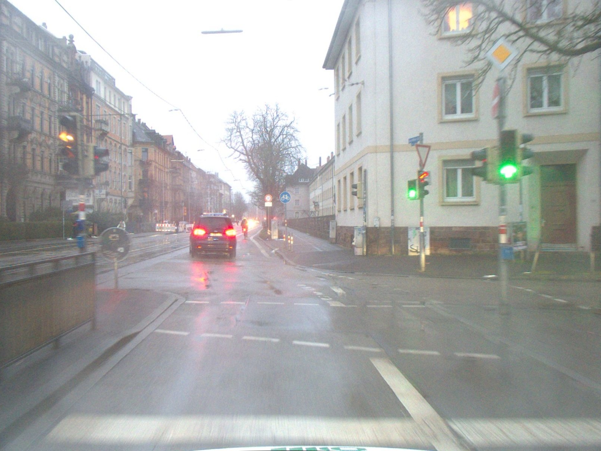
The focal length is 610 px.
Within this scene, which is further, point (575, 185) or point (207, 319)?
point (575, 185)

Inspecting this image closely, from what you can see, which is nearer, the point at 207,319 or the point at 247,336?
the point at 247,336

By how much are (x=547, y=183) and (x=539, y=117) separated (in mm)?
2349

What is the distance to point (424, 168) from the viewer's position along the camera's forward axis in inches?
742

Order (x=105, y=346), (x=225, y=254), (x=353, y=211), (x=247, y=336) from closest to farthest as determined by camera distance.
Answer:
(x=105, y=346) → (x=247, y=336) → (x=225, y=254) → (x=353, y=211)

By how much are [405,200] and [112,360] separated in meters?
18.2

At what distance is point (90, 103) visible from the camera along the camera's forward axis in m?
74.3

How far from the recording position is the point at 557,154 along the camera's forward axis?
71.6 feet

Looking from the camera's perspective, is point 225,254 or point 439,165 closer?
point 439,165

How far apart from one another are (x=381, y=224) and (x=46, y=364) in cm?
1883

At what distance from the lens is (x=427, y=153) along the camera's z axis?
19014 mm

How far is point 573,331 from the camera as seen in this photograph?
28.8 feet

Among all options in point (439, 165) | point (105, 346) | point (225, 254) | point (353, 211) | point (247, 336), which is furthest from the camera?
point (353, 211)

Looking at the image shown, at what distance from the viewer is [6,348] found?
5177mm

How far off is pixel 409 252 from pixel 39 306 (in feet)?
61.1

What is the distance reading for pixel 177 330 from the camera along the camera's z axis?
28.8ft

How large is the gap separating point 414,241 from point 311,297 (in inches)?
440

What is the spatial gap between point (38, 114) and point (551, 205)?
50078mm

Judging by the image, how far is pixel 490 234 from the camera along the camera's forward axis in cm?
2252

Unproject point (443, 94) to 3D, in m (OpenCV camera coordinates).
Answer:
(5.42, -4.74, 23.16)

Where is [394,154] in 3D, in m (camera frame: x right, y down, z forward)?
(3.66, -2.65, 23.69)

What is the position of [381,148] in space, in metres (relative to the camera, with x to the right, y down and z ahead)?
(3.18, -2.89, 23.84)

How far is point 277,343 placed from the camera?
7.90m
